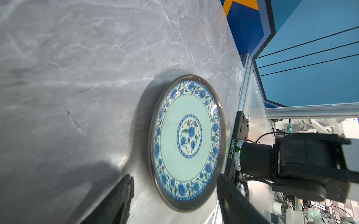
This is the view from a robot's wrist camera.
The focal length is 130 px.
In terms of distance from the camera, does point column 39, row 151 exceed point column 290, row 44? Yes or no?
no

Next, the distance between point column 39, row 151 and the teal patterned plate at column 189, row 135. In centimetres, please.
14 centimetres

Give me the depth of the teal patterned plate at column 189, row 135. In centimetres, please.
17 centimetres

